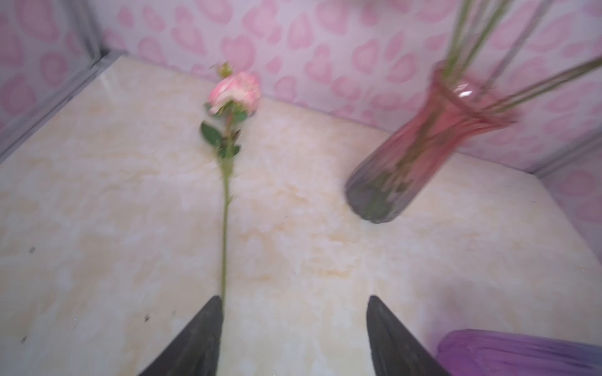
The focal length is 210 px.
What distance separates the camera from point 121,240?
0.254 metres

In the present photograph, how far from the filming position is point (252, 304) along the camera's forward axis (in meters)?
0.253

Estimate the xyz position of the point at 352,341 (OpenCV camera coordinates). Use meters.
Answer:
(0.074, 0.179, 0.261)

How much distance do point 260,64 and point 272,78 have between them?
3.7 centimetres

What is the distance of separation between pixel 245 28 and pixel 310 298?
46.8 cm

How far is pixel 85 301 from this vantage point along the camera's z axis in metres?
0.216

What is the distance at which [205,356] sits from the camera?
0.077 m

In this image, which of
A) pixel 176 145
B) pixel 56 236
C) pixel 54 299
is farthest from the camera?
pixel 176 145

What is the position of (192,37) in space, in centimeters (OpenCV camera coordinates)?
(-20.8, -28.9, 43.4)

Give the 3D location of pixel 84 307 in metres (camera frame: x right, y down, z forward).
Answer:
(-0.213, 0.115, 0.214)

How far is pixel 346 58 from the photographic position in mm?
448

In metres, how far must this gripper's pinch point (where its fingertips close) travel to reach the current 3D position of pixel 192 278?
0.205

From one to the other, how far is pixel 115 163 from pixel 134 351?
0.231 metres

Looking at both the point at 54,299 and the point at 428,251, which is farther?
the point at 428,251

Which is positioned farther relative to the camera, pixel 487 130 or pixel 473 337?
pixel 473 337

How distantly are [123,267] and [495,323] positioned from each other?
0.525 meters

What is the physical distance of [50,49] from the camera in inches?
14.80

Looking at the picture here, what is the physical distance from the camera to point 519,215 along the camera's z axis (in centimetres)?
49.0

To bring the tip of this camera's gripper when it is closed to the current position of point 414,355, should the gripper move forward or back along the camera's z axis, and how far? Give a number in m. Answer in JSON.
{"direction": "back", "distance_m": 0.032}

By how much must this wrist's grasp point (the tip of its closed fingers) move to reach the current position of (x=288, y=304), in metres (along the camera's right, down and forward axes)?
(-0.005, 0.086, 0.170)

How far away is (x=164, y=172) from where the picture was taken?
31.7 cm

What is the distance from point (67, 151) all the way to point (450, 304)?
60.0 cm

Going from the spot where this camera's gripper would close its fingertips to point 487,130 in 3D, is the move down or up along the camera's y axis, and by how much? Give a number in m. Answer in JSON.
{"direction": "up", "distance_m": 0.106}

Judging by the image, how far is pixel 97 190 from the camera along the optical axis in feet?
0.914

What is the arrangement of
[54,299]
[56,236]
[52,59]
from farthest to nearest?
[52,59], [56,236], [54,299]

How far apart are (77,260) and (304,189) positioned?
30.1 centimetres

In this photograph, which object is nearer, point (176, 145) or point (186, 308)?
point (186, 308)
